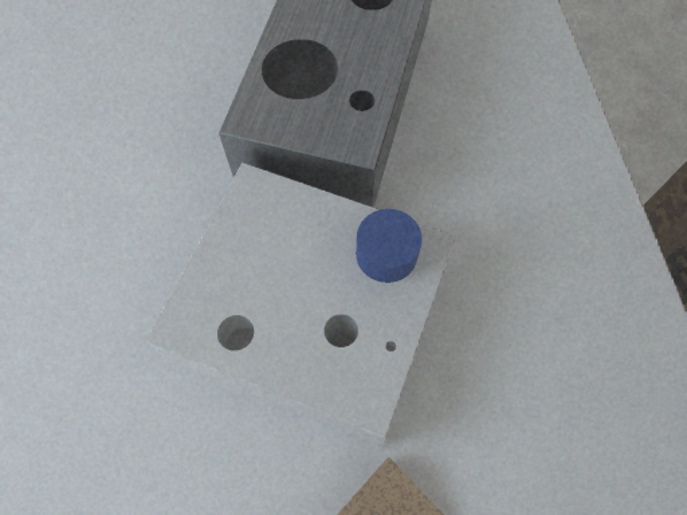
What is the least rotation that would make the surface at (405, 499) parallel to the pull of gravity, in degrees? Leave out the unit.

73

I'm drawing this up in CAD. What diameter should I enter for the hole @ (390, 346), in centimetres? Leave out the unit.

0.4

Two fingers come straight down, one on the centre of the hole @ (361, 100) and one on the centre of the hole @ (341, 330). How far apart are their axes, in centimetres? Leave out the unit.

10.8

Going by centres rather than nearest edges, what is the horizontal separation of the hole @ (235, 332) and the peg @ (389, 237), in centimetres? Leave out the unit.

7.3

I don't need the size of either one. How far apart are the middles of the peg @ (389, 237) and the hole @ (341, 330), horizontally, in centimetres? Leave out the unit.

4.0

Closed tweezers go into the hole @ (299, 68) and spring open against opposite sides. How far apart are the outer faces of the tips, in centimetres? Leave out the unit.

3.7

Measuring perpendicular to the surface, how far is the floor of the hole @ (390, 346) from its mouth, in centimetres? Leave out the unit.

0.6

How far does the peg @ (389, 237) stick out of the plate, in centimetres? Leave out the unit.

1.7

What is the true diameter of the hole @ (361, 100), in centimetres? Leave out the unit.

1.2

